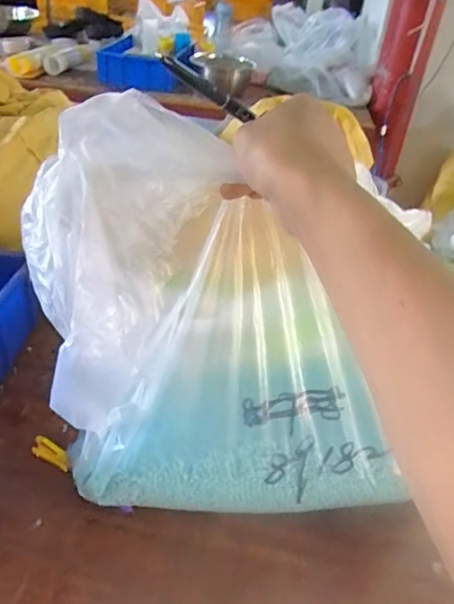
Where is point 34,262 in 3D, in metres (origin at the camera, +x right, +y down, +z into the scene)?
(-0.141, -0.029, 0.371)

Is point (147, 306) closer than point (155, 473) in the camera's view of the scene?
Yes

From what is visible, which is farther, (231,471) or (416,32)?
(416,32)

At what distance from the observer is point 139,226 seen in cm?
38.3

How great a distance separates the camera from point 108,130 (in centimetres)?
33.7

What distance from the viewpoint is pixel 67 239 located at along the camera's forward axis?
33.7cm

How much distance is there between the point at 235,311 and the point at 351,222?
219 millimetres

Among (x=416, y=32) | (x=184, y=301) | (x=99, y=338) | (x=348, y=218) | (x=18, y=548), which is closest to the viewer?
(x=348, y=218)

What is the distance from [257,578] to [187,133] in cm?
38.6

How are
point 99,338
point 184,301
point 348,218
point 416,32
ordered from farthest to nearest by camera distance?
point 416,32
point 184,301
point 99,338
point 348,218

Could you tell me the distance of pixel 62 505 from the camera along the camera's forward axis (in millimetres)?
504

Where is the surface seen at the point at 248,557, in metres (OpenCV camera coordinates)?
(0.020, 0.237, 0.477)

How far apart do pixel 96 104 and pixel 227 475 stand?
321mm

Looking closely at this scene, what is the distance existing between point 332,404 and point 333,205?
24.9 cm

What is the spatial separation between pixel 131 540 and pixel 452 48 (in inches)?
91.04

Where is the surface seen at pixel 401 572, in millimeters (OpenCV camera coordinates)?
(160, 248, 475)

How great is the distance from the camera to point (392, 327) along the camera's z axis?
198mm

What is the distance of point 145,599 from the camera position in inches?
17.17

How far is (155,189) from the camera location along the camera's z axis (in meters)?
0.373

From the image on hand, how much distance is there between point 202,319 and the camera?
0.437 metres

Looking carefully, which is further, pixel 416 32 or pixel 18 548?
pixel 416 32

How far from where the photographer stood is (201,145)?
35.6cm

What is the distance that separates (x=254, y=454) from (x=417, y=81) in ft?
6.376
